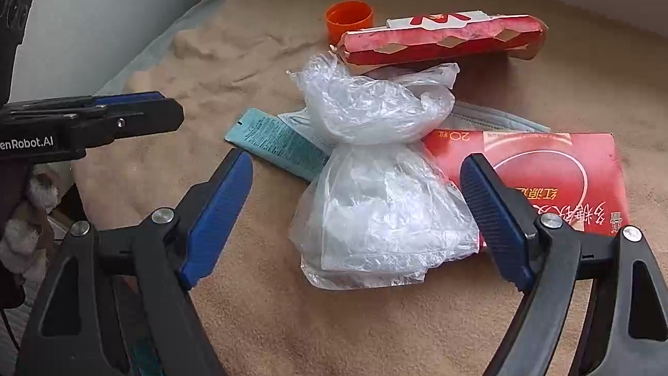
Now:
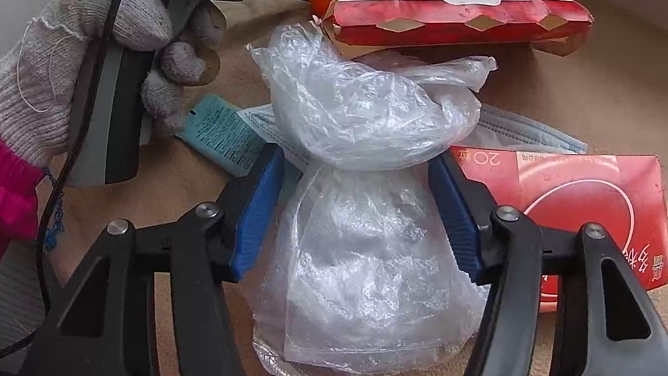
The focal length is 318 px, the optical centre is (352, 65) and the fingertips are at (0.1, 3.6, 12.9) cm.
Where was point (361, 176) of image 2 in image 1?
[368, 148]
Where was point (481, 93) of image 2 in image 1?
[456, 90]
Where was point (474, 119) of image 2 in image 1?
[448, 108]
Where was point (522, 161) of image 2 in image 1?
[487, 138]
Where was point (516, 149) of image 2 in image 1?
[484, 130]
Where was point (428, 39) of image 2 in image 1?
[412, 56]
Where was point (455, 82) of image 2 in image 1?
[432, 83]
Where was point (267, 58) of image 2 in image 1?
[301, 78]
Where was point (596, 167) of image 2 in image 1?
[551, 142]
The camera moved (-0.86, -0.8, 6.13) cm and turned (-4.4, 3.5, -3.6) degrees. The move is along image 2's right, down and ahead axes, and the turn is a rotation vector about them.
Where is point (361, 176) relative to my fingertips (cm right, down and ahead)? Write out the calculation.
Match in image 1: (368, 148)
Lens distortion: small
Corrected for the turn = (368, 148) rotated by (4.4, -3.5, 3.6) degrees = (344, 123)
Disparity in y = 123 - 176 = -53 px
Pixels from centre = 123 - 65 = 58 px
Depth = (focal length * move down - pixels from centre * move ahead) / disparity = (318 * (-0.8) - 58 * 6.13) / (-53) = (-254.4 - 355.54) / (-53) = -609.94 / (-53) = 11.5 cm
Right of the camera ≈ 0.3 cm
Down from the camera ≈ 4.2 cm
Offset = (right, down, depth) - fingertips = (0.3, 4.2, 11.5) - (0.1, 3.6, 12.9) = (0.2, 0.6, -1.4) cm
If I closed now, would that point be between the fingertips? yes
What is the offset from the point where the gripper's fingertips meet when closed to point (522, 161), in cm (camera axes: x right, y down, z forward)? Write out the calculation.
Match in image 1: (487, 138)
Lens distortion: too large to triangulate
Estimated depth ≈ 12.2 cm
Right of the camera ≈ 7.5 cm
Down from the camera ≈ 4.3 cm
Offset = (right, down, depth) - fingertips = (7.5, 4.3, 12.2) - (0.1, 3.6, 12.9) = (7.4, 0.7, -0.7) cm
If I closed now, would that point be between the fingertips? no
